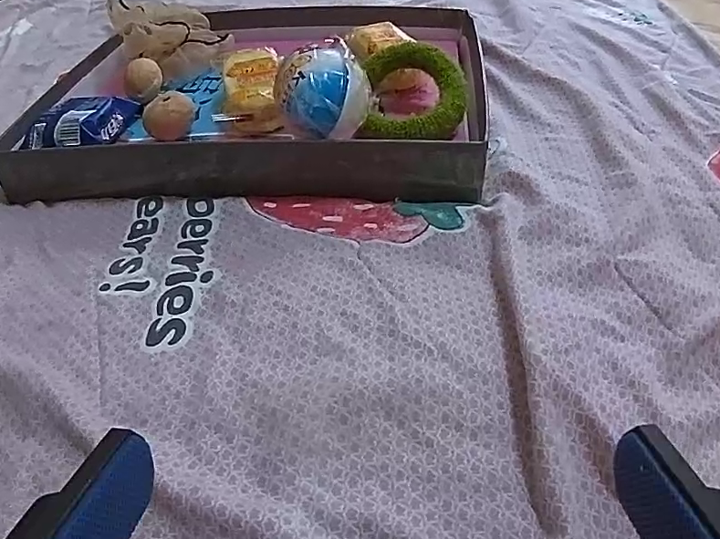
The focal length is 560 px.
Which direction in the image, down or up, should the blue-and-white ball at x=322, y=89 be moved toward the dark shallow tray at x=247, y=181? down
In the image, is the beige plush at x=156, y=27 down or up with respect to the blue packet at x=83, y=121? up
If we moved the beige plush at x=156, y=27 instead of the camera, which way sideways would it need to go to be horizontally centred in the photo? right
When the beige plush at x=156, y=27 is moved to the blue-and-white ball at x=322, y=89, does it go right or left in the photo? right
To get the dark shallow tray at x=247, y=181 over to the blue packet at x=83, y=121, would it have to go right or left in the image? left
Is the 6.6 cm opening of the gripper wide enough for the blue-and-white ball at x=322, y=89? yes
